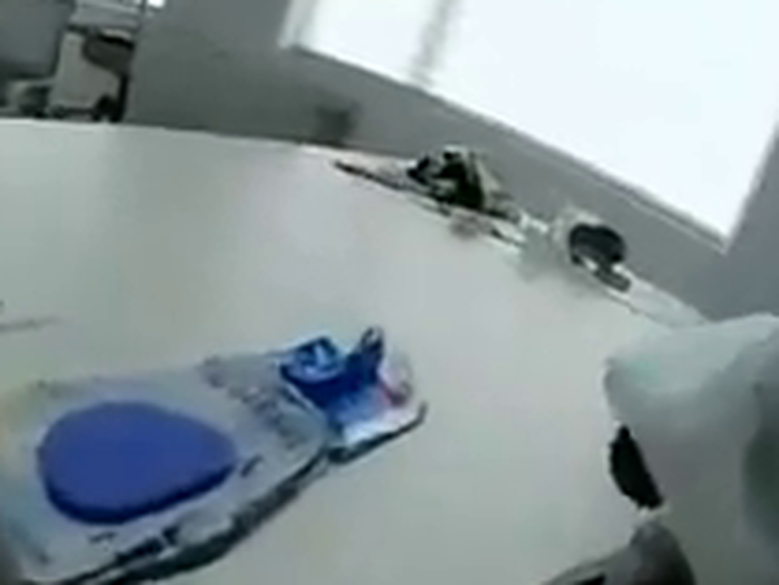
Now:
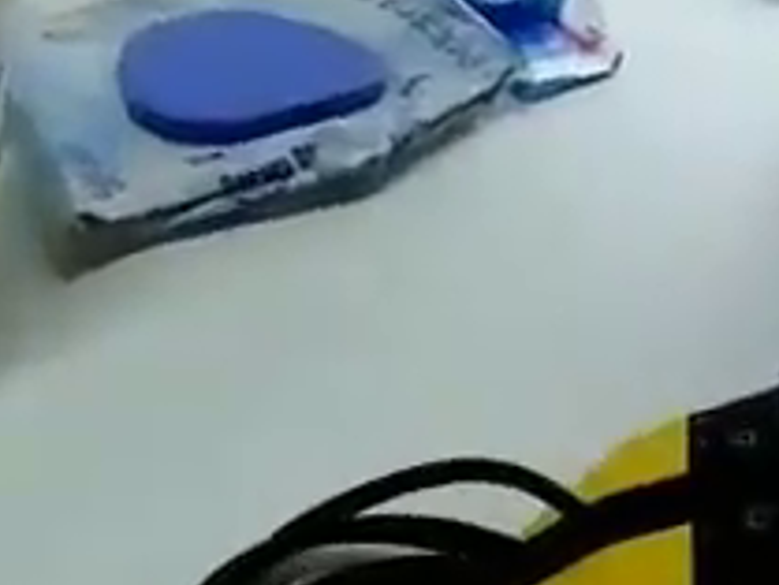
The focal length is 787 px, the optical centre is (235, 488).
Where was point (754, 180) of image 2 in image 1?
[532, 500]
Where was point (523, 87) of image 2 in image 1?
[339, 452]
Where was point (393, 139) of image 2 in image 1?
[233, 517]
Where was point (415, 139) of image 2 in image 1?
[251, 513]
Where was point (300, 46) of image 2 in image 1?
[169, 436]
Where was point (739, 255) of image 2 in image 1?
[505, 571]
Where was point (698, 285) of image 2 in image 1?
out of view
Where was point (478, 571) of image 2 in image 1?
out of view
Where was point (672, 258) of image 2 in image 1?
out of view
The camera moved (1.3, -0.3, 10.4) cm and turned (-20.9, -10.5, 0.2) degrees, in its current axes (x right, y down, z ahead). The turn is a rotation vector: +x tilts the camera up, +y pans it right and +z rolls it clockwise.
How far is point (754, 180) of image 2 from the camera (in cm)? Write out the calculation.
In image 1: (532, 500)
Lens distortion: too large to triangulate
Depth by eye ≈ 32.2 cm
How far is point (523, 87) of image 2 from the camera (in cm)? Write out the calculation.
In image 1: (339, 452)
Lens distortion: too large to triangulate
Depth by eye ≈ 29.9 cm
